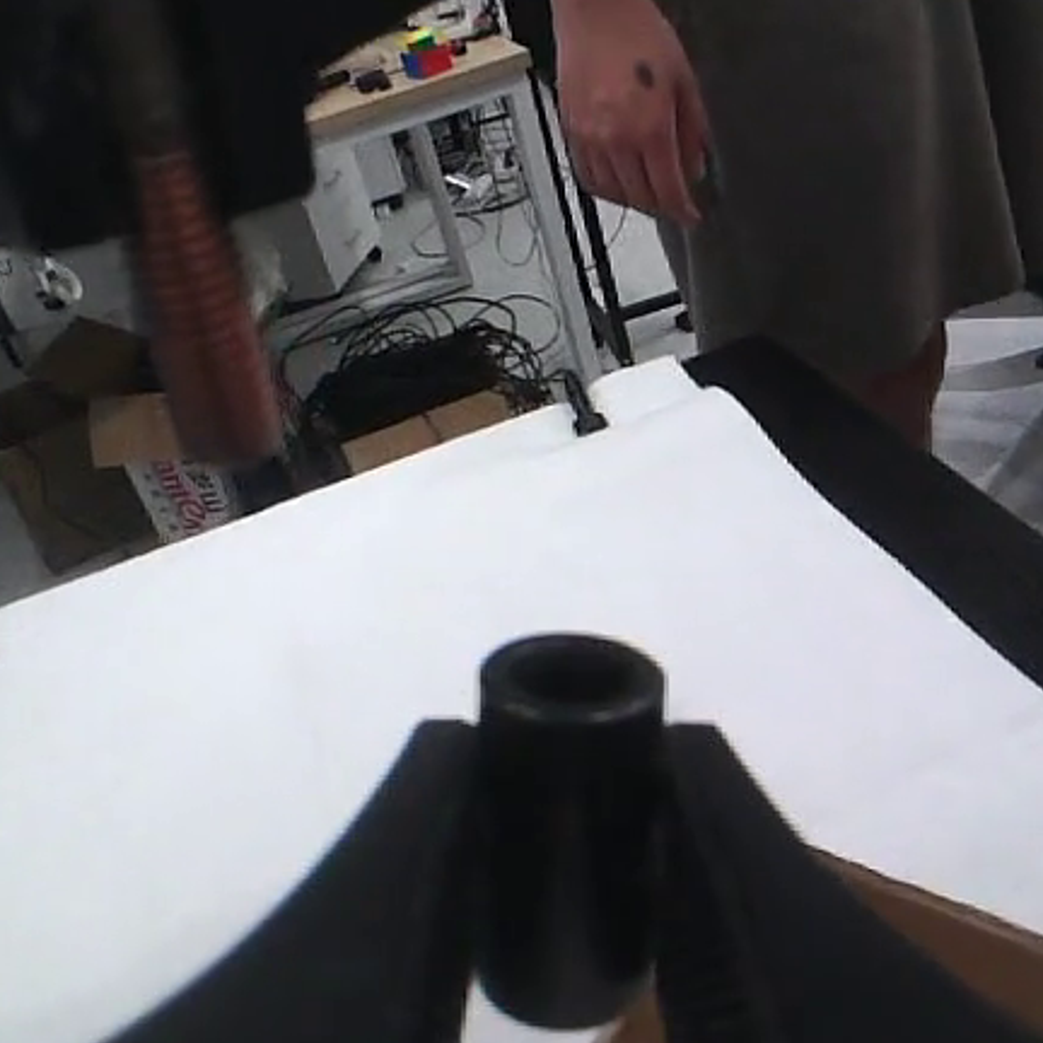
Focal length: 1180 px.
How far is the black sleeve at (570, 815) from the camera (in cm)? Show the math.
Physical size ~ 3.7 cm
Edge pixels: (570, 633), (570, 1029)
Apparent size = 1029 - 633 = 396 px
Distance = focal length * physical size / apparent size = 1180 * 3.7 / 396 = 11.0 cm
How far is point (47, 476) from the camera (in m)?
2.205
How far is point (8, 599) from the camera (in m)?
2.301
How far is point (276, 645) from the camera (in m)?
0.658
